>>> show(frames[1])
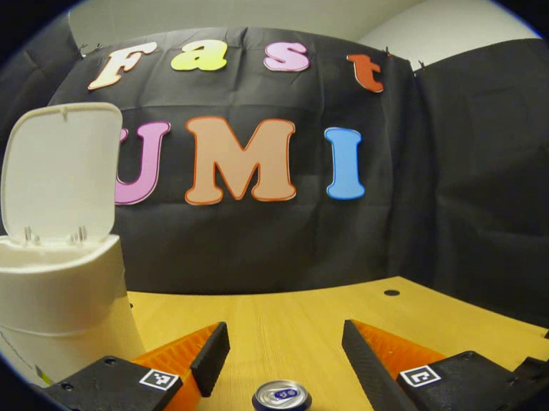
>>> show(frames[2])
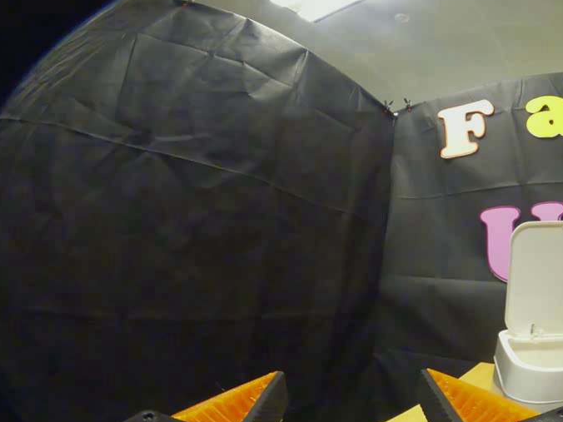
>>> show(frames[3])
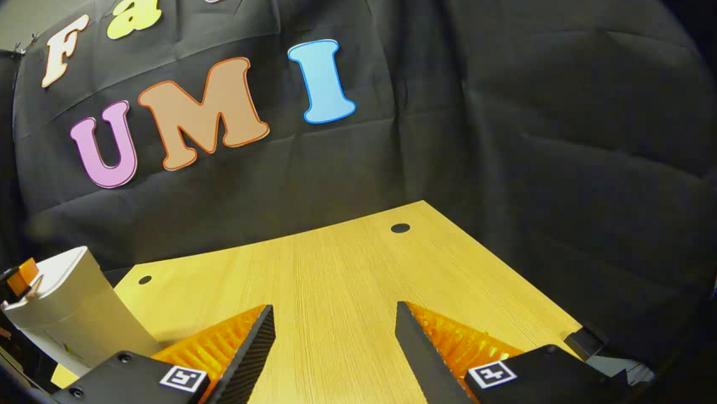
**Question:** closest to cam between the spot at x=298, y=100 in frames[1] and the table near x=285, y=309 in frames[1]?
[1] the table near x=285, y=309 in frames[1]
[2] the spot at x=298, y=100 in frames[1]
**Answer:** 1

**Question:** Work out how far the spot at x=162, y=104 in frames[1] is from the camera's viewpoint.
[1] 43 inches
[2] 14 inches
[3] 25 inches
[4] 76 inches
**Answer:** 3

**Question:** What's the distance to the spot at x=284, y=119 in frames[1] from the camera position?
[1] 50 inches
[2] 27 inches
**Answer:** 2

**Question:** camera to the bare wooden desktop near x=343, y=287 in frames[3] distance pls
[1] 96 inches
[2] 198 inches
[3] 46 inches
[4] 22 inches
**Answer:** 4

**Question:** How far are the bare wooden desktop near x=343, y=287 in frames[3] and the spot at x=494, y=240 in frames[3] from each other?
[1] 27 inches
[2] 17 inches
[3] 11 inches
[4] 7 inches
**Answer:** 1

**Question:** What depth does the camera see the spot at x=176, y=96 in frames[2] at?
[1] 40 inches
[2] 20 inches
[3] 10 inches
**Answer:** 2

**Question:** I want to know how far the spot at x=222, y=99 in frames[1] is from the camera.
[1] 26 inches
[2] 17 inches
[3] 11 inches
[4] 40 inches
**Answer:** 1

